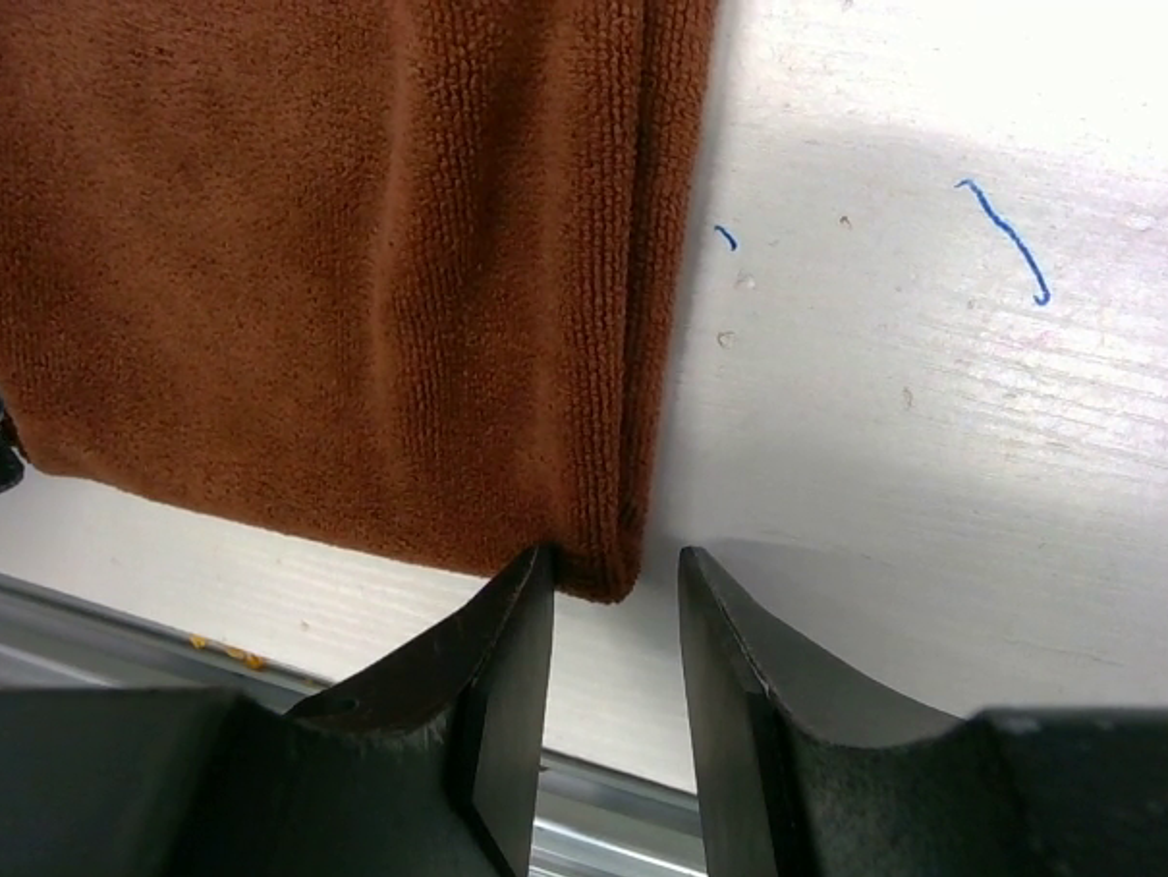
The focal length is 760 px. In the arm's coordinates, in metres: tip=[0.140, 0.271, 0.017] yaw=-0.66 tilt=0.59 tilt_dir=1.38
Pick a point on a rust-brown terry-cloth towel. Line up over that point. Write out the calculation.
Rust-brown terry-cloth towel: pixel (333, 261)
Going straight down, the gripper lands at: (618, 561)
Error right in the picture ≈ -0.058 m
Error up in the picture ≈ 0.056 m
Picture right, in the arm's axes = (cos(yaw), sin(yaw)) = (cos(-0.66), sin(-0.66)) = (0.790, -0.613)
Picture up, in the arm's axes = (-sin(yaw), cos(yaw)) = (0.613, 0.790)
Move = error right * picture right + error up * picture up = -0.058 * (0.790, -0.613) + 0.056 * (0.613, 0.790) = (-0.011, 0.080) m
Goal = tip + move = (0.140, 0.271) + (-0.011, 0.080) = (0.129, 0.351) m
Distance to move = sqrt((-0.011)^2 + 0.080^2) = 0.081 m
Already lined up (within 0.02 m)? 0.081 >= 0.02, so no
